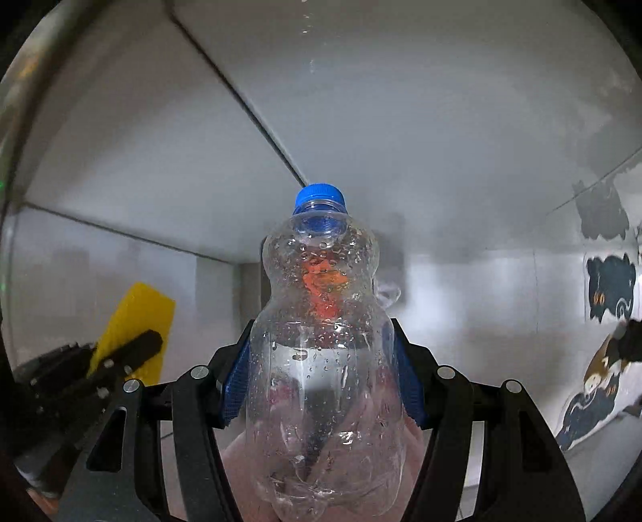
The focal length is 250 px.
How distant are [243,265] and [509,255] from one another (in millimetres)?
848

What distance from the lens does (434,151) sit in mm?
165

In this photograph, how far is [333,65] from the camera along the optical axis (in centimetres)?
9.3

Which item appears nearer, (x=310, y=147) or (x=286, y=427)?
(x=286, y=427)

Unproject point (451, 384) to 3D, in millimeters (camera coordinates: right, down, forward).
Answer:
(42, 39, 65)

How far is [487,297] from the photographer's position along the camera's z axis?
59.9 cm

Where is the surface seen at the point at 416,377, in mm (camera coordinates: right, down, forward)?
(32, 38, 72)

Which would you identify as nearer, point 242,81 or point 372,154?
point 242,81

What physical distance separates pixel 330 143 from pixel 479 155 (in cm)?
12.5

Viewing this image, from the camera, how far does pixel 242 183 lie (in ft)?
0.746

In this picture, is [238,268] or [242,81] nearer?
[242,81]

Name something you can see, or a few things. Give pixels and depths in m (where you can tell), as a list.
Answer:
- blue cap (319,194): 0.127 m
- clear plastic bottle (323,353)

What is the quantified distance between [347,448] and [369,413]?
1.5 centimetres

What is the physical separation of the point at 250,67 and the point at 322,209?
0.085 metres

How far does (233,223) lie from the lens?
35.9 cm

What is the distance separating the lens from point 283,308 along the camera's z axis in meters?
0.095

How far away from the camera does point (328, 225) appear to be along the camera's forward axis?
0.383 ft

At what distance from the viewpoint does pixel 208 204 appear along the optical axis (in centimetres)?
27.2
